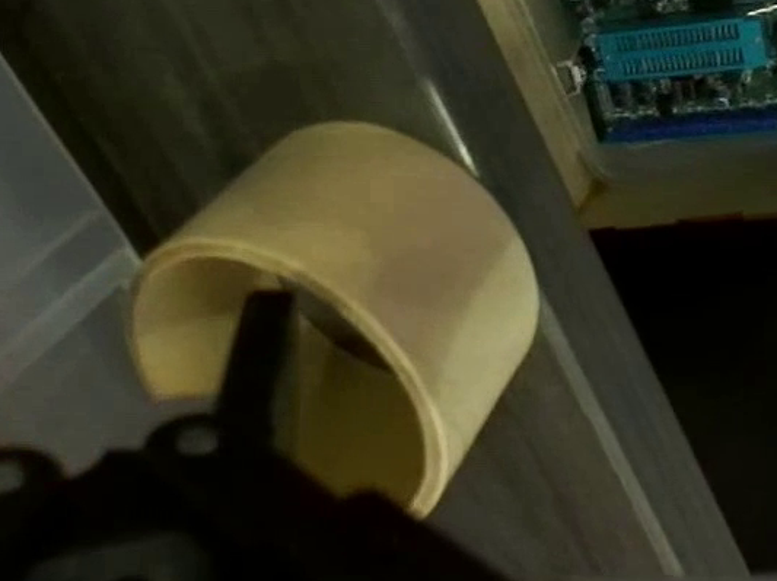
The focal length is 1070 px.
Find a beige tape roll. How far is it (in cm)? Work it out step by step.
Position in the image: (357, 223)
Edges: (192, 220), (505, 383)
Size in the image = √((505 − 192)² + (383 − 220)²) = 353 px
True size ≈ 6.0 cm
Distance = focal length × true size / size in the image = 1070 × 6.0 / 353 = 18.2 cm
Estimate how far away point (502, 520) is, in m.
0.24
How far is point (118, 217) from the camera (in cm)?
23.4
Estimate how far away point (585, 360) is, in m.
0.21
